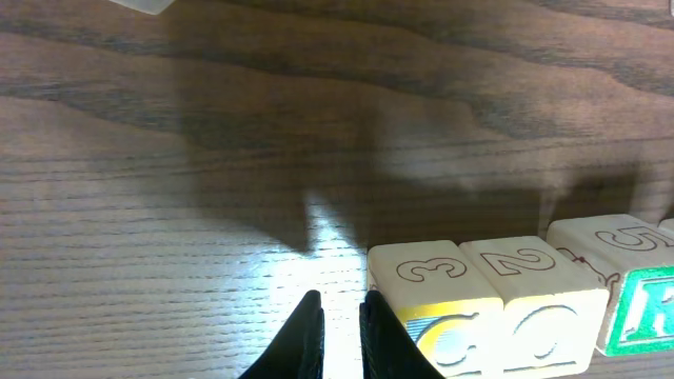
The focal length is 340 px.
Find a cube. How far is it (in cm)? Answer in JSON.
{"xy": [612, 243], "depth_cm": 10.0}
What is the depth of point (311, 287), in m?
0.114
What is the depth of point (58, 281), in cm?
10.3
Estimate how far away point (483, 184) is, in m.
0.108
